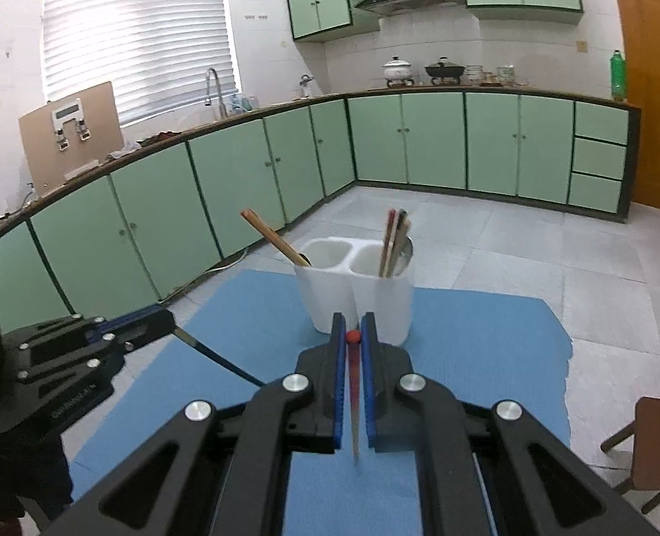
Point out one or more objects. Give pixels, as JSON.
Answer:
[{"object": "dark chopstick", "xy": [219, 359]}]

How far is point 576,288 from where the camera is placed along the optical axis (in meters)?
1.04

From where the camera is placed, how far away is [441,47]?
1882 millimetres

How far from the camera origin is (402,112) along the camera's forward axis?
1941mm

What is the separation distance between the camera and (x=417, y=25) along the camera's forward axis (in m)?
1.88

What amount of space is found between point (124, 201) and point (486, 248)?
1.75 meters

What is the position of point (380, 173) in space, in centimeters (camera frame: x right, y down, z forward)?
(38.8, -74.0, 234.0)

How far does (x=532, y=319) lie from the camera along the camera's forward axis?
0.39 m

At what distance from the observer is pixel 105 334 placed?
0.477 ft

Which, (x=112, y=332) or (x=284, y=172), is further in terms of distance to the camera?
(x=284, y=172)

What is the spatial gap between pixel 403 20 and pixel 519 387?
2730 millimetres

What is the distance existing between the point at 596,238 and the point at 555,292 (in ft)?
2.14

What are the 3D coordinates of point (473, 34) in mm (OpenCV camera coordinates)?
(1058, -1753, 1670)

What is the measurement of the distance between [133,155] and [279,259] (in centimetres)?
93.8

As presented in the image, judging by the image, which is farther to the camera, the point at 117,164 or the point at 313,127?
the point at 313,127

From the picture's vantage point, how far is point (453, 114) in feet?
5.67

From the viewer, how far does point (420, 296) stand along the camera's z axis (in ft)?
1.57

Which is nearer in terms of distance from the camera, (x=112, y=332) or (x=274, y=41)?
(x=112, y=332)
